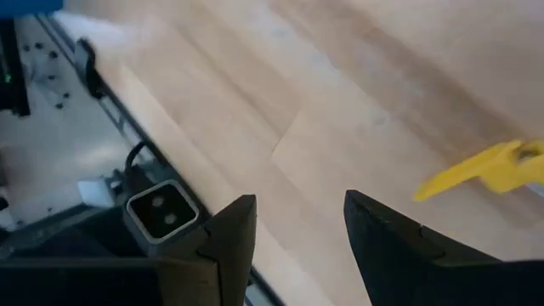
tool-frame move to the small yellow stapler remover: right 65 millimeters, then up 22 millimeters, then back 15 millimeters
